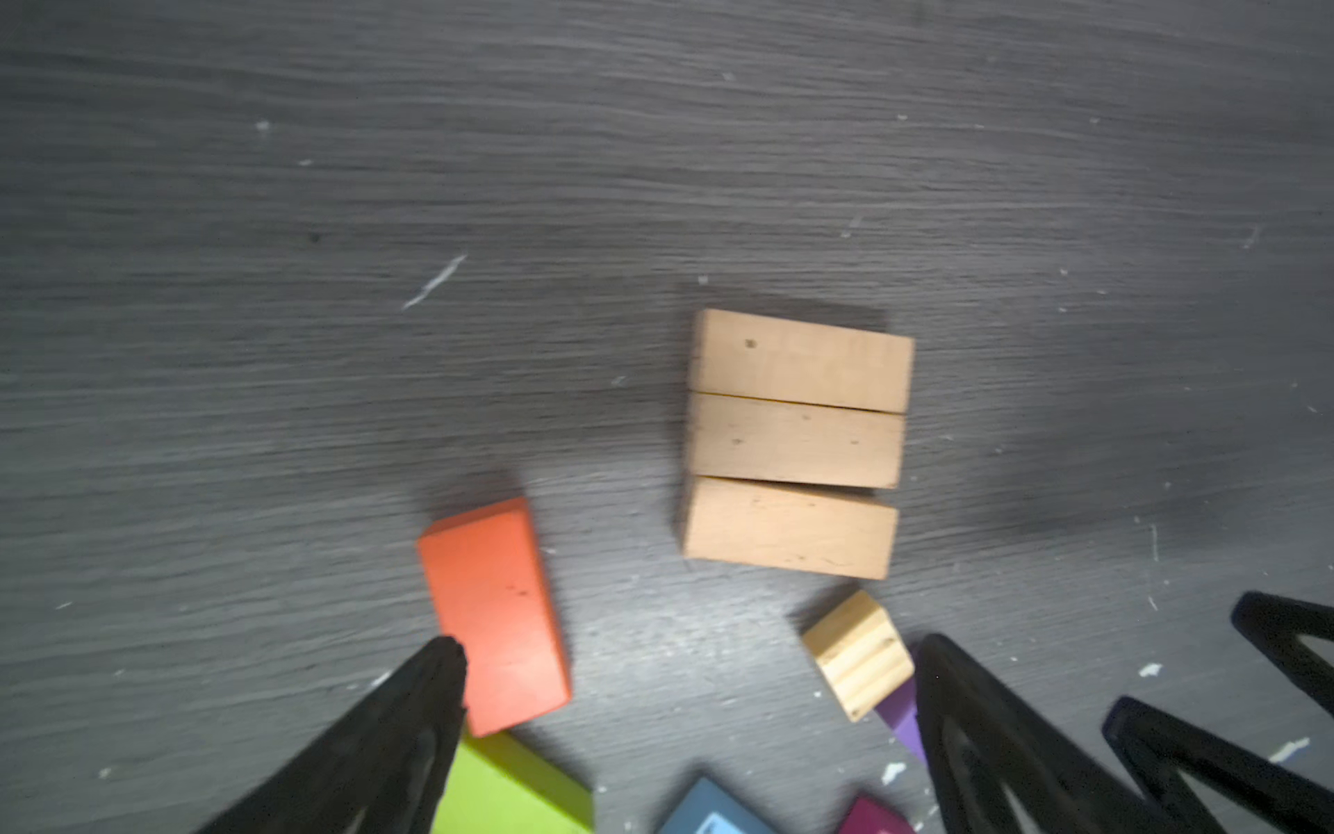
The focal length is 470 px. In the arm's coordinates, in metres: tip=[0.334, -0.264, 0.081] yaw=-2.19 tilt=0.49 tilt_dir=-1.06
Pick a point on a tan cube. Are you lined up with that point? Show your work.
Tan cube: pixel (854, 644)
Spot straight below the gripper: (631, 553)
Error right in the image: about 0.076 m
Error up in the image: about -0.031 m
Image right, in the arm's axes = (cos(yaw), sin(yaw)) = (cos(-2.19), sin(-2.19)) = (-0.580, -0.814)
Image up, in the arm's axes = (-sin(yaw), cos(yaw)) = (0.814, -0.580)
Move = error right * image right + error up * image up = 0.076 * (-0.580, -0.814) + (-0.031) * (0.814, -0.580) = (-0.069, -0.044) m
New position = tip + move = (0.334, -0.264) + (-0.069, -0.044) = (0.265, -0.308) m
Distance to move = sqrt((-0.069)^2 + (-0.044)^2) = 0.082 m
Lined up (within 0.02 m)? 0.082 >= 0.02, so no
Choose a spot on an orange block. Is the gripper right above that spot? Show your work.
Orange block: pixel (479, 548)
Spot straight below the gripper: (631, 553)
Error right in the image: about -0.046 m
Error up in the image: about 0.011 m
Image right, in the arm's axes = (cos(yaw), sin(yaw)) = (cos(-2.19), sin(-2.19)) = (-0.580, -0.814)
Image up, in the arm's axes = (-sin(yaw), cos(yaw)) = (0.814, -0.580)
Move = error right * image right + error up * image up = -0.046 * (-0.580, -0.814) + 0.011 * (0.814, -0.580) = (0.036, 0.031) m
New position = tip + move = (0.334, -0.264) + (0.036, 0.031) = (0.370, -0.233) m
Distance to move = sqrt(0.036^2 + 0.031^2) = 0.048 m
Lined up (within 0.02 m)? 0.048 >= 0.02, so no
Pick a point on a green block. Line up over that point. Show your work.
Green block: pixel (507, 791)
Spot straight below the gripper: (631, 553)
Error right in the image: about -0.040 m
Error up in the image: about -0.061 m
Image right, in the arm's axes = (cos(yaw), sin(yaw)) = (cos(-2.19), sin(-2.19)) = (-0.580, -0.814)
Image up, in the arm's axes = (-sin(yaw), cos(yaw)) = (0.814, -0.580)
Move = error right * image right + error up * image up = -0.040 * (-0.580, -0.814) + (-0.061) * (0.814, -0.580) = (-0.026, 0.068) m
New position = tip + move = (0.334, -0.264) + (-0.026, 0.068) = (0.308, -0.196) m
Distance to move = sqrt((-0.026)^2 + 0.068^2) = 0.073 m
Lined up to begin with (within 0.02 m)? 0.073 >= 0.02, so no
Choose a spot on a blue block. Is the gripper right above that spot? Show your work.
Blue block: pixel (711, 803)
Spot straight below the gripper: (631, 553)
Error right in the image: about 0.026 m
Error up in the image: about -0.081 m
Image right, in the arm's axes = (cos(yaw), sin(yaw)) = (cos(-2.19), sin(-2.19)) = (-0.580, -0.814)
Image up, in the arm's axes = (-sin(yaw), cos(yaw)) = (0.814, -0.580)
Move = error right * image right + error up * image up = 0.026 * (-0.580, -0.814) + (-0.081) * (0.814, -0.580) = (-0.081, 0.026) m
New position = tip + move = (0.334, -0.264) + (-0.081, 0.026) = (0.253, -0.238) m
Distance to move = sqrt((-0.081)^2 + 0.026^2) = 0.085 m
Lined up (within 0.02 m)? 0.085 >= 0.02, so no
